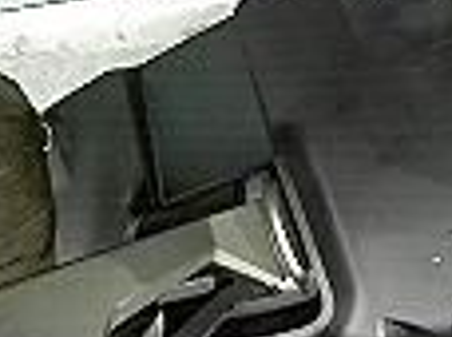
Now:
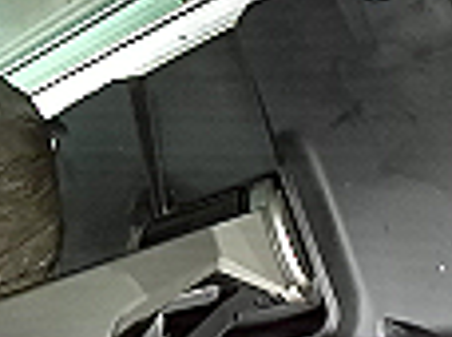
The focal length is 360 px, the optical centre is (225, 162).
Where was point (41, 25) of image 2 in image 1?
out of view
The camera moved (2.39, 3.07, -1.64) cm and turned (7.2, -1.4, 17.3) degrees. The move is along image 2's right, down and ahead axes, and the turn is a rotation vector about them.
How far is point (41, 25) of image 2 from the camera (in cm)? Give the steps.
Same point in image 1: out of view, so can't triangulate
Depth ≈ 79.9 cm
